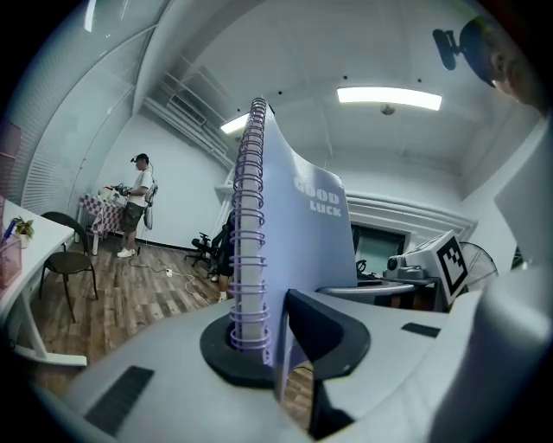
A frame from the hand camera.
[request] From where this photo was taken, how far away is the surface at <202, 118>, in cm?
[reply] About 209.8 cm.
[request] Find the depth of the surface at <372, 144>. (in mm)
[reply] About 1917 mm.
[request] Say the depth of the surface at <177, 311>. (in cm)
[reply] About 101.8 cm.
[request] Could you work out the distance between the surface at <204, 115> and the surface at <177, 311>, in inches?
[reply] About 146.2 in.
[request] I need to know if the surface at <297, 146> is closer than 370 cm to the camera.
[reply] Yes.
